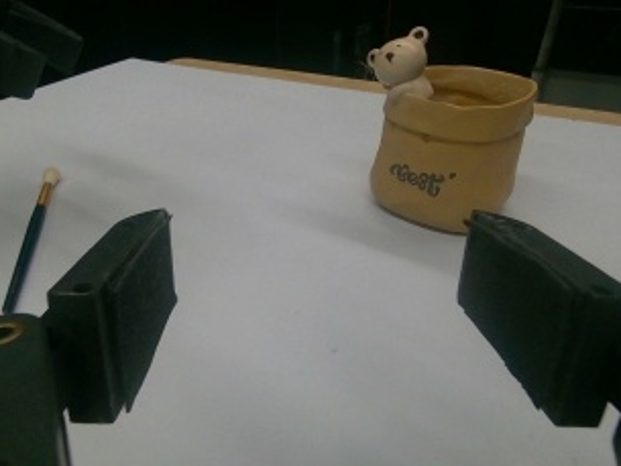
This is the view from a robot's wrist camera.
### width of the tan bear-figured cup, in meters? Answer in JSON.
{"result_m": 0.074}

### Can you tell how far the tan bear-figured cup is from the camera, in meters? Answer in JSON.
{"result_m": 0.222}

